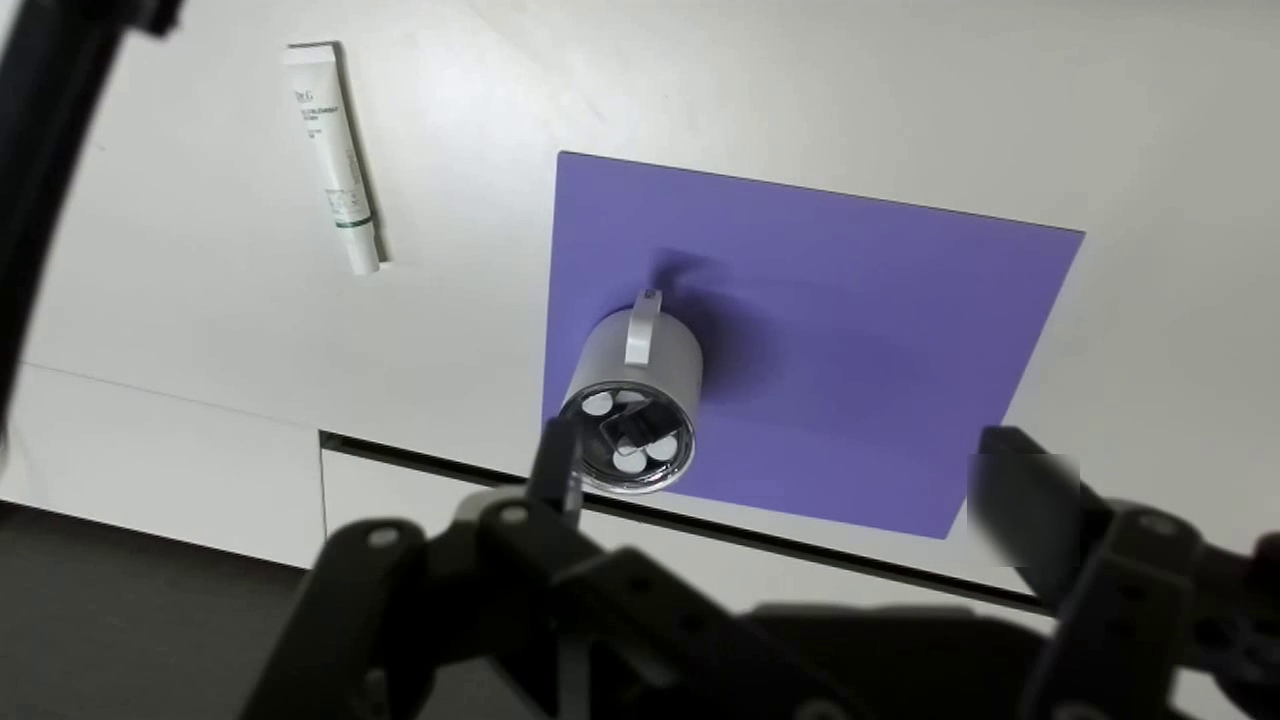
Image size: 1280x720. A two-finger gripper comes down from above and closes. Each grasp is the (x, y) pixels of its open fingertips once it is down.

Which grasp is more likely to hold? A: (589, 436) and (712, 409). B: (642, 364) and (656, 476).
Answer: A

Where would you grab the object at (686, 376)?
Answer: [[585, 423], [712, 394]]

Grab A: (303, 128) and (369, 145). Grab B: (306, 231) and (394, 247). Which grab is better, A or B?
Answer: A

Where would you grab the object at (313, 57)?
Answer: [[308, 160], [379, 159]]

